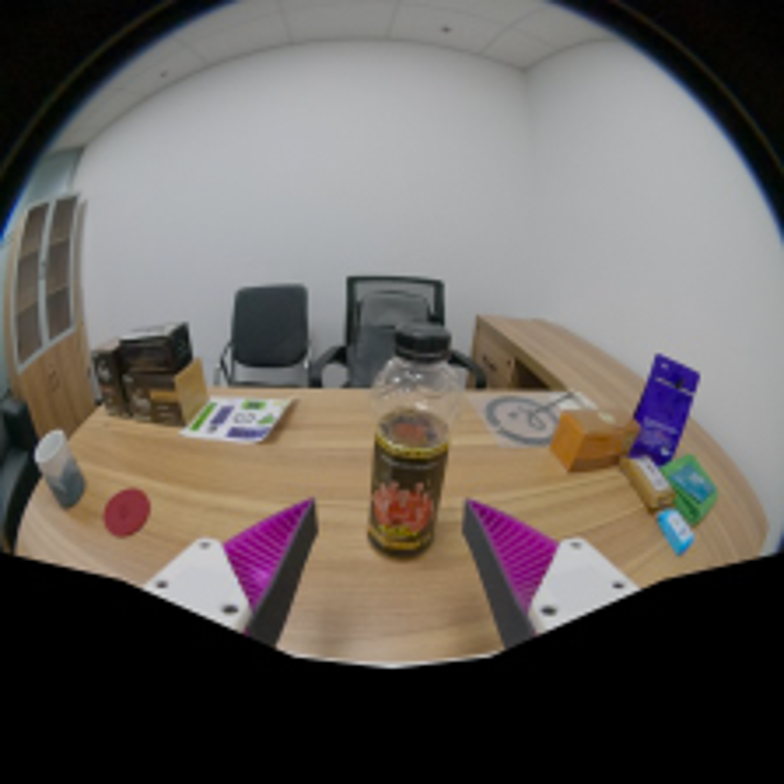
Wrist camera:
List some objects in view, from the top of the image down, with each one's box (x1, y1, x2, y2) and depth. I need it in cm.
- black office chair: [308, 276, 486, 388], 115.9 cm
- black office chair: [220, 284, 312, 385], 134.2 cm
- wooden cabinet: [472, 315, 550, 388], 113.6 cm
- clear plastic bottle: [368, 322, 462, 556], 20.6 cm
- black and brown box: [119, 322, 192, 374], 38.4 cm
- black and brown box: [122, 357, 210, 427], 42.0 cm
- orange box: [550, 410, 640, 472], 37.9 cm

